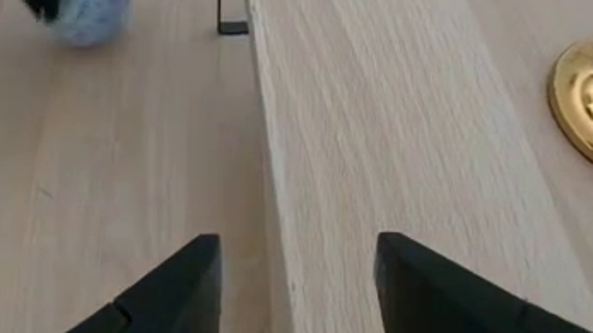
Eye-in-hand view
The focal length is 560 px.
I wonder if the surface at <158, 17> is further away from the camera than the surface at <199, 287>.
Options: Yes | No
Yes

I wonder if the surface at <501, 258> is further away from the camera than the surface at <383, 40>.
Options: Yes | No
No

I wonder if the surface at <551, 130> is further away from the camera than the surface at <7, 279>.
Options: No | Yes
No

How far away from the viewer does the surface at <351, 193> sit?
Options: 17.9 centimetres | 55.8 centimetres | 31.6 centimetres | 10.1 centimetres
17.9 centimetres

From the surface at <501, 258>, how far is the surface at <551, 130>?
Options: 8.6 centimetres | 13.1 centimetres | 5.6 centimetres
5.6 centimetres

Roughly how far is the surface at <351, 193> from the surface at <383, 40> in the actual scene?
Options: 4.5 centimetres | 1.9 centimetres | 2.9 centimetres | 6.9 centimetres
6.9 centimetres

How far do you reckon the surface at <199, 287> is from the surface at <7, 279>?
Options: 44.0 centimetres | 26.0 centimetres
26.0 centimetres

